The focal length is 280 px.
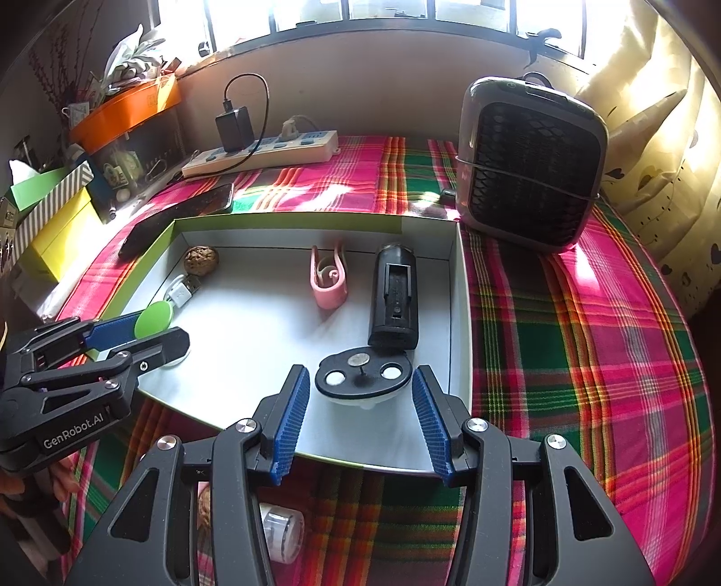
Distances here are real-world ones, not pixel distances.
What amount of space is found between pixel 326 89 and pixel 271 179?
231mm

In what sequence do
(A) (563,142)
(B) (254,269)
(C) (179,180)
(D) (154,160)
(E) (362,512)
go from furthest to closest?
(D) (154,160), (C) (179,180), (B) (254,269), (A) (563,142), (E) (362,512)

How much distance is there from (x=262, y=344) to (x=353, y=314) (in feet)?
0.19

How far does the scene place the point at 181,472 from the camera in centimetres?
5.6

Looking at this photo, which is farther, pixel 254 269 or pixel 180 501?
pixel 254 269

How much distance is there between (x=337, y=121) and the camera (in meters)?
0.42

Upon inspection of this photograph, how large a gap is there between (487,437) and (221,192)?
13.37 inches

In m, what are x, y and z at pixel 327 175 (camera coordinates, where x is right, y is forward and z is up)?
(-0.037, 0.304, 0.150)

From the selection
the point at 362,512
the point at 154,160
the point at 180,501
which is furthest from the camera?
the point at 154,160

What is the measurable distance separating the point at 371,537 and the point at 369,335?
0.340ft

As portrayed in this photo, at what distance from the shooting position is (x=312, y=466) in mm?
116

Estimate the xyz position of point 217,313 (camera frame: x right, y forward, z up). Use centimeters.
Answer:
(-9.9, 17.8, -0.9)

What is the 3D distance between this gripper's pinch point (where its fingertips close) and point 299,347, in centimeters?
4.7

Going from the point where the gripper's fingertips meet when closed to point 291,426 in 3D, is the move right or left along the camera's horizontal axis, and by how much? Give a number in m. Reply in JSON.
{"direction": "left", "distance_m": 0.024}

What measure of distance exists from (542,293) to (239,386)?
0.21 m

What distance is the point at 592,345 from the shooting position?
0.14 metres

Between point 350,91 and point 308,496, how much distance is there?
0.53 m

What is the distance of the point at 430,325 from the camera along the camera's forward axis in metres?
0.16

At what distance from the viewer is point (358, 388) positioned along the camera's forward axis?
116 mm

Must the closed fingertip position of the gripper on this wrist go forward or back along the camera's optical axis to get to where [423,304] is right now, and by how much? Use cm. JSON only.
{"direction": "forward", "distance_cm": 4.0}

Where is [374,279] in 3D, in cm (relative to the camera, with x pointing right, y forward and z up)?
(1.0, 16.9, 1.4)

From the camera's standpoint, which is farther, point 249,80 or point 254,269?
point 249,80

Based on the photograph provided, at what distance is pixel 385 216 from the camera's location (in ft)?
0.57

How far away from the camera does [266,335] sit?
165 mm

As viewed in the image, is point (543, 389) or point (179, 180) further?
point (179, 180)

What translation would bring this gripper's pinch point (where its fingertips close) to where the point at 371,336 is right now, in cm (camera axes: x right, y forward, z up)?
(0.6, 1.2, 1.9)

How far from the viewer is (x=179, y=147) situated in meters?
0.45
